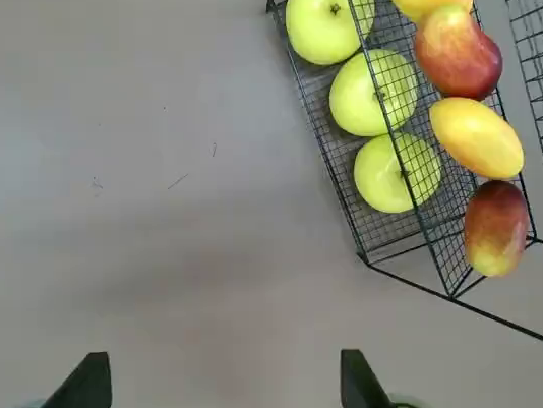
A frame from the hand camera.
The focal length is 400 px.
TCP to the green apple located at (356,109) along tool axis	35.8 cm
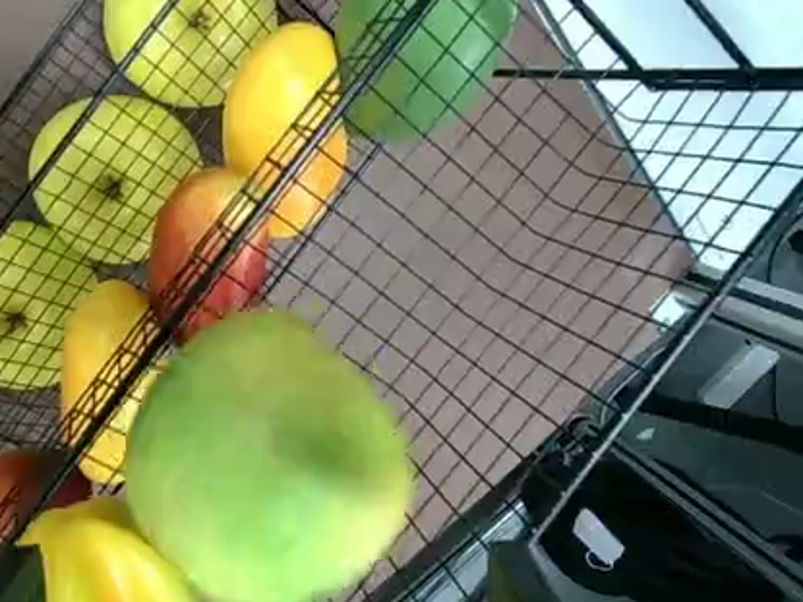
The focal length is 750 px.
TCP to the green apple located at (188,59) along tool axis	31.6 cm
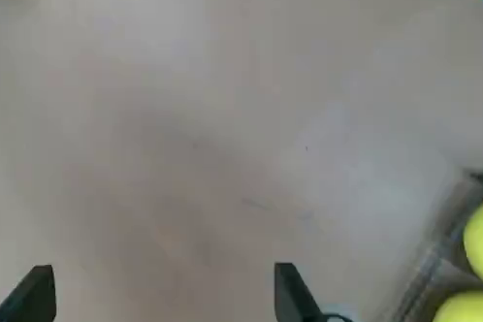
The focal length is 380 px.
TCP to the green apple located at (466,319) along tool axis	21.6 cm
